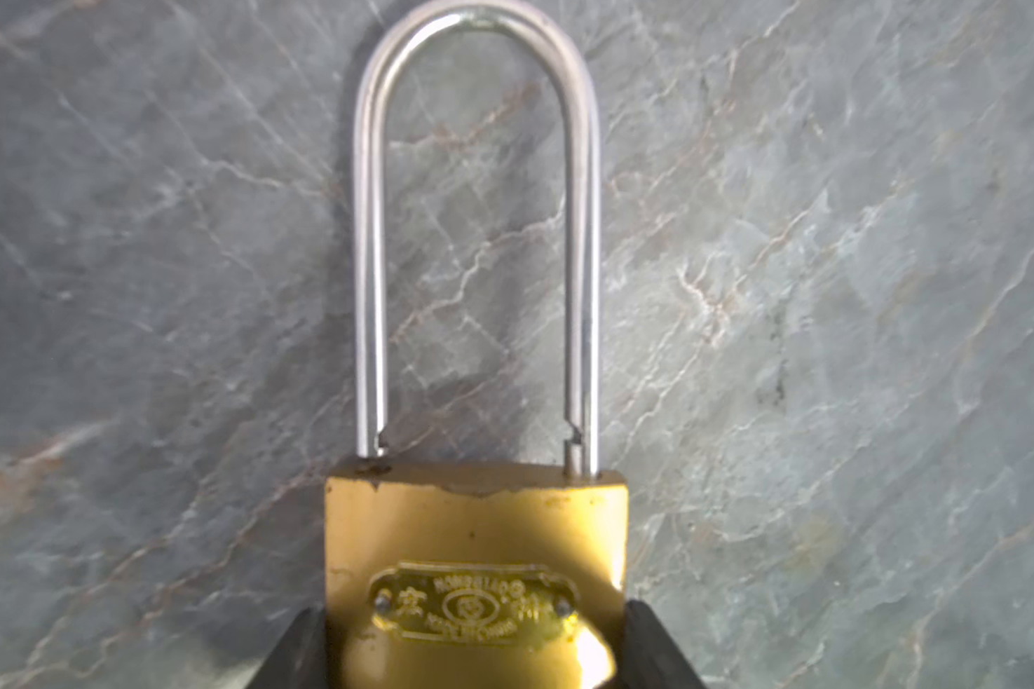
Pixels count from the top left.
Question: Reading the image from its top edge downward, does the padlock come before the shackle? Format: JSON
Answer: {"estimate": "no"}

Question: Scanning the photo from top to bottom, which of the embossed oval nameplate or the shackle would you reach last? Format: JSON
Answer: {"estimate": "the embossed oval nameplate"}

